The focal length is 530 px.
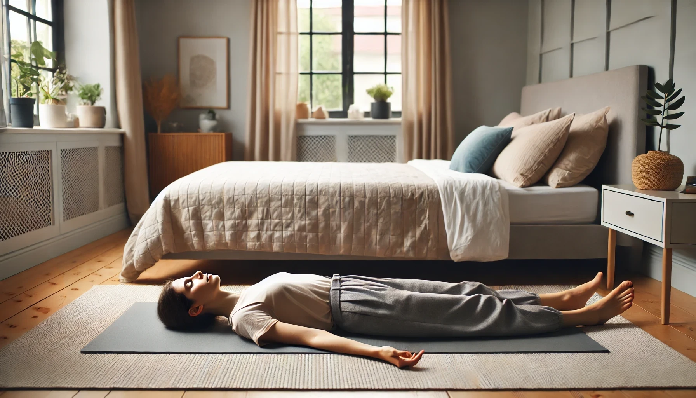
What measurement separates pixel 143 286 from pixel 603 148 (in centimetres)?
258

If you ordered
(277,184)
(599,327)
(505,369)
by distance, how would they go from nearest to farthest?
(505,369) < (599,327) < (277,184)

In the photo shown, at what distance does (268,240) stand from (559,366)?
1.48m

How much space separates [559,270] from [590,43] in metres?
1.64

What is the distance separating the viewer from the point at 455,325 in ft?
6.32

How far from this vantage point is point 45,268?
10.1 feet

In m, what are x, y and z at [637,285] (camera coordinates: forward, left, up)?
(2.75, -1.51, -0.45)

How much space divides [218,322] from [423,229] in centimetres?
110

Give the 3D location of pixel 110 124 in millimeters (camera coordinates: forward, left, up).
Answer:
(4250, 1909, 595)

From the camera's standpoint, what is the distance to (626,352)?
1.87 meters

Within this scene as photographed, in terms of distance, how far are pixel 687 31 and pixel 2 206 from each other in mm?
3657

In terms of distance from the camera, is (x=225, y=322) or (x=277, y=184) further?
(x=277, y=184)

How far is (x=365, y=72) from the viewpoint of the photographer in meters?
5.15

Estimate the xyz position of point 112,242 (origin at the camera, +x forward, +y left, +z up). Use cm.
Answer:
(383, 171, -31)

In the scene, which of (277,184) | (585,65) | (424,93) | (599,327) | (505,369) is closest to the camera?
(505,369)

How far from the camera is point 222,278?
2.88 meters

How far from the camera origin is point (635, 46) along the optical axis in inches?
120

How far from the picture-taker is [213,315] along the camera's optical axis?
6.71 feet

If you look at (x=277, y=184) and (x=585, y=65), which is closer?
(x=277, y=184)

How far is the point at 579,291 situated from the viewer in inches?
86.1

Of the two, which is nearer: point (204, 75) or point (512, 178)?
point (512, 178)

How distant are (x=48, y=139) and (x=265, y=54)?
7.03ft

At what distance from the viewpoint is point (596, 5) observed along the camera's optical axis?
3549mm
